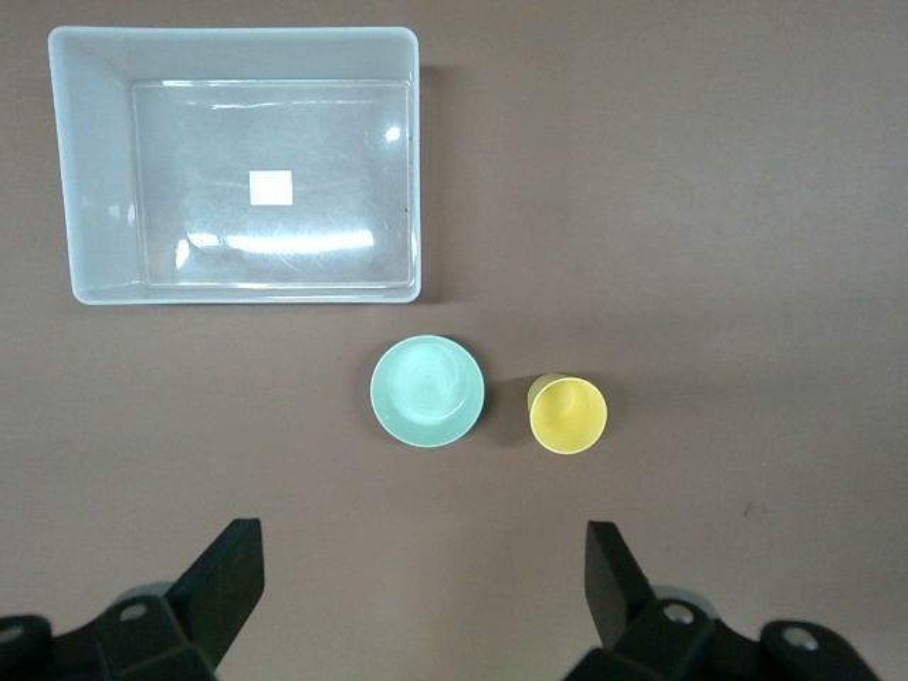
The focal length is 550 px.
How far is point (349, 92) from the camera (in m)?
0.577
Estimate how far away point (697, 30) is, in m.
0.578
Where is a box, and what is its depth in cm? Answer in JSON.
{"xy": [85, 263], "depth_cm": 51.2}
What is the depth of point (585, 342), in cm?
61.9
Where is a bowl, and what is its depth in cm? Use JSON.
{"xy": [427, 390], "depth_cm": 61.9}
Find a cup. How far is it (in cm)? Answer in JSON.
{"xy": [568, 413], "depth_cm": 60.8}
